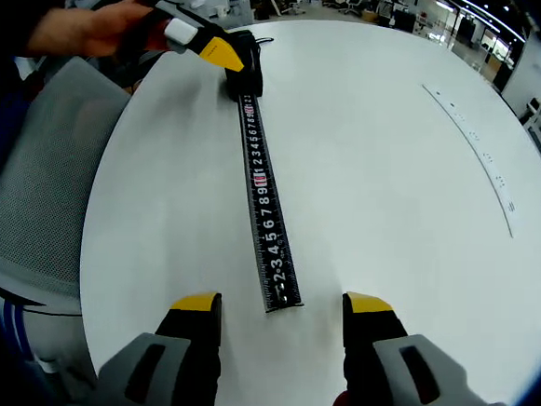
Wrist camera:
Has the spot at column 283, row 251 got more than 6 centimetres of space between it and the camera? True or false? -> True
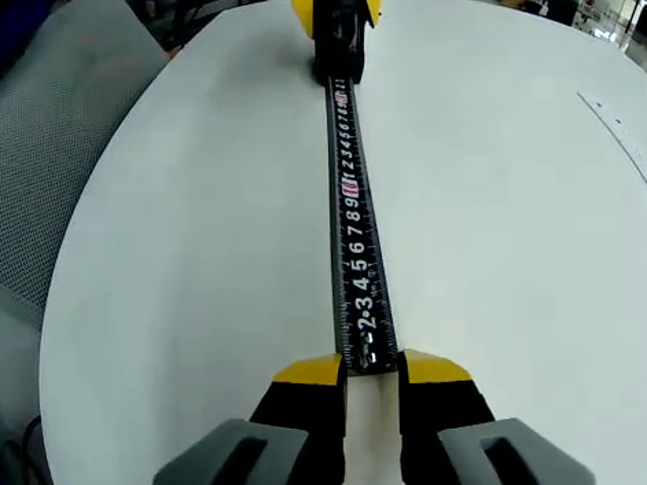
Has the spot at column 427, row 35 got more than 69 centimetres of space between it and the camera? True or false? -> False
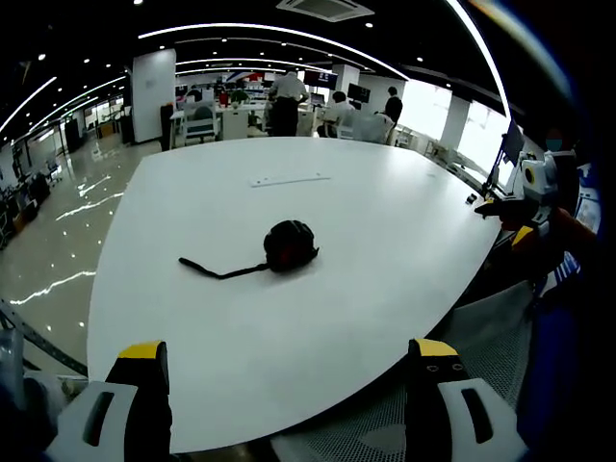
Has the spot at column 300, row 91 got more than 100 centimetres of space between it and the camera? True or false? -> True
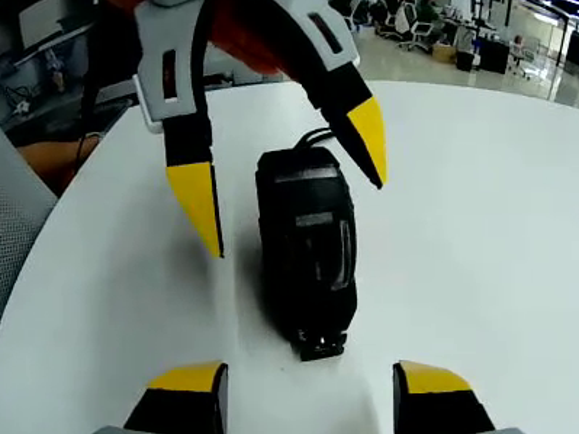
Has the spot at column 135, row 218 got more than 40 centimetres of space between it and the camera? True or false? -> False
